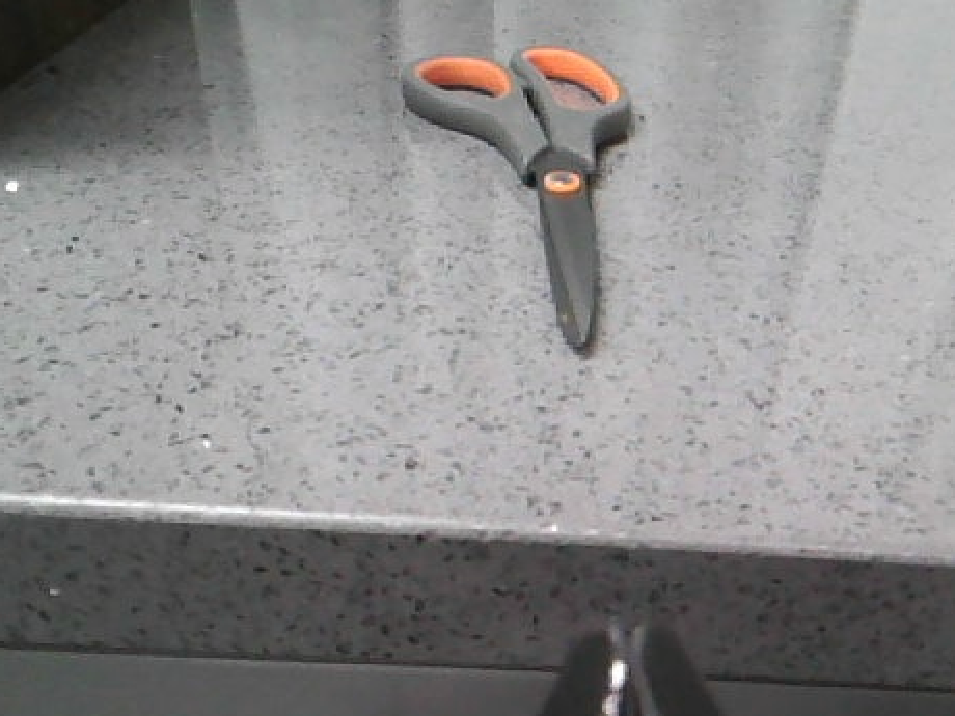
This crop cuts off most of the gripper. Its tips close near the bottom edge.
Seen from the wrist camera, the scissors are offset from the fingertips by 3.6 centimeters left.
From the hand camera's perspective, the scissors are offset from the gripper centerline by 5.1 centimeters up.
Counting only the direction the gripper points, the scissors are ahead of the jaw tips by 26.4 centimeters.
